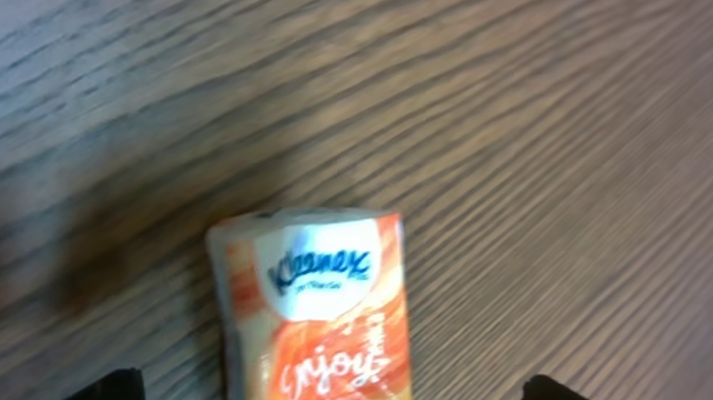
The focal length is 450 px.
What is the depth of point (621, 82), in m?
0.201
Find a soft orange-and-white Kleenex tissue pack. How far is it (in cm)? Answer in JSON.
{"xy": [307, 261], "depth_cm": 10.8}
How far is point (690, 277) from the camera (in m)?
0.247
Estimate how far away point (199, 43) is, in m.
0.121
